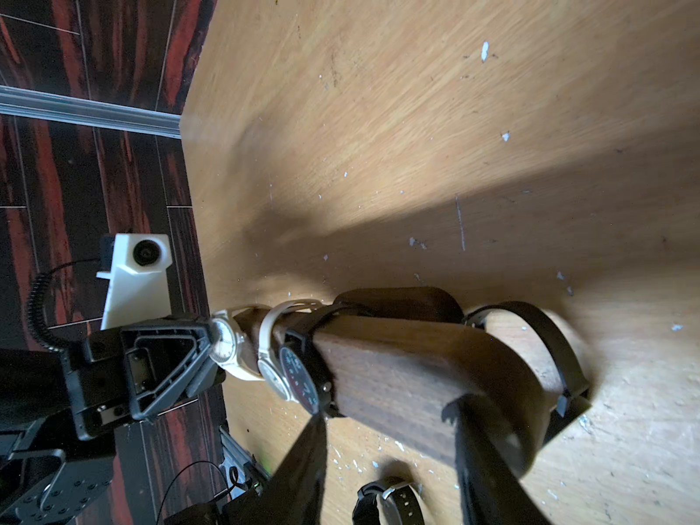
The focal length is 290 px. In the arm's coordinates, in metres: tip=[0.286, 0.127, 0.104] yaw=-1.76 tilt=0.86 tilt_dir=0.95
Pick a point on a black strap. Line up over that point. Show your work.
Black strap: pixel (553, 345)
Spot straight below the gripper: (412, 409)
Offset right in the image ~ 0.025 m
Offset up in the image ~ 0.012 m
Image right, in the arm's axes = (cos(yaw), sin(yaw)) = (cos(-1.76), sin(-1.76)) = (-0.188, -0.982)
Image up, in the arm's axes = (-sin(yaw), cos(yaw)) = (0.982, -0.188)
Move = offset right * image right + offset up * image up = 0.025 * (-0.188, -0.982) + 0.012 * (0.982, -0.188) = (0.007, -0.027) m
New position = tip + move = (0.286, 0.127) + (0.007, -0.027) = (0.293, 0.100) m
Length of the move = sqrt(0.007**2 + (-0.027)**2) = 0.028 m
Already lined up (within 0.02 m)? 0.028 >= 0.02, so no
